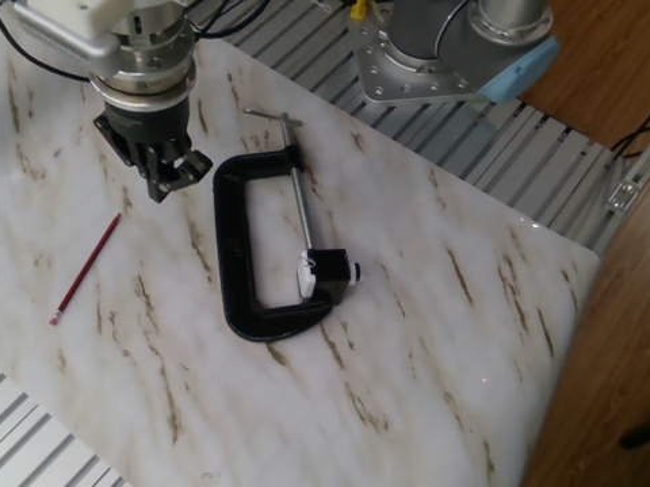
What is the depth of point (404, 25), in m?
0.959
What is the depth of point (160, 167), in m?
0.616
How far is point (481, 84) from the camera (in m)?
0.894
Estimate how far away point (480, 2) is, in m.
0.825
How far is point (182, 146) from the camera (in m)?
0.586
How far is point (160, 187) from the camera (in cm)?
65.9
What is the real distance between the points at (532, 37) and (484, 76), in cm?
8.3
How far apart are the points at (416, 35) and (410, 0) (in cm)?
5.5
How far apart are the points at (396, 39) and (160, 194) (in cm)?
52.2
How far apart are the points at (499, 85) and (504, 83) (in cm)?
0.9
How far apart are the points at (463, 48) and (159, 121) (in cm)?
52.5
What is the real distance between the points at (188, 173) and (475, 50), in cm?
48.5
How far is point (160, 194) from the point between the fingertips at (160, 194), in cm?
1.7
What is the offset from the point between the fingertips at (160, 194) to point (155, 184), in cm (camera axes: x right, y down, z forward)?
0.2, -0.7, -3.4
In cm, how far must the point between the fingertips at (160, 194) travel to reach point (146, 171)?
5.2
